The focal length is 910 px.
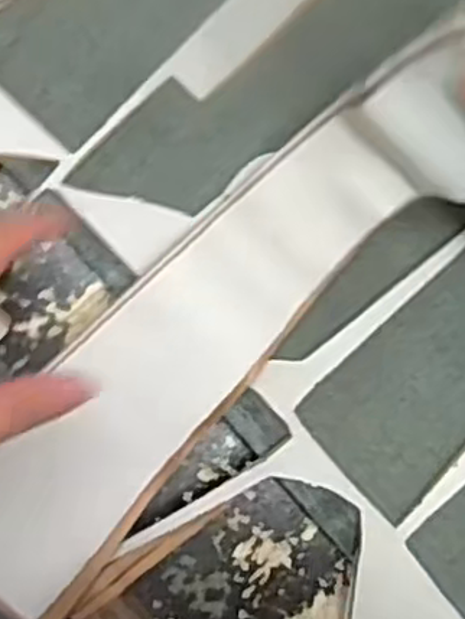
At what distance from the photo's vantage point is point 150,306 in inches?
19.46

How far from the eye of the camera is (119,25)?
0.512 m

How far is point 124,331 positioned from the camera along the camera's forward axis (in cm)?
49.4

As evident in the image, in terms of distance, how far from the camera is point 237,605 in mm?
541

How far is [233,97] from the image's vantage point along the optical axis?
517 mm

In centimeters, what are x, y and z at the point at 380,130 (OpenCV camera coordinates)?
(7.1, -8.5, 43.6)

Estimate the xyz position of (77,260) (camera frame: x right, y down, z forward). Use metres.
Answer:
(-0.090, -0.028, 0.528)

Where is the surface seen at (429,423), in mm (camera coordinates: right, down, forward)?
(115, 67, 533)

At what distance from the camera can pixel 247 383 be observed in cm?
50.1

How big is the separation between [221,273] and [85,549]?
0.167 metres

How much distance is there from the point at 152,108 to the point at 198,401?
0.542 ft

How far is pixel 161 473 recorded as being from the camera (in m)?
0.503

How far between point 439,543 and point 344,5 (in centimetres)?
31.7

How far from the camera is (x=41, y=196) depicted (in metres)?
0.502

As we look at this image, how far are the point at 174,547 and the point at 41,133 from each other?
0.797ft

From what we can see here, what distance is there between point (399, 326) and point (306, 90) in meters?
0.148

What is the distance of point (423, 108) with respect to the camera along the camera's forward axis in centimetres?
41.9

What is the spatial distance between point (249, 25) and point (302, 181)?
0.101 meters
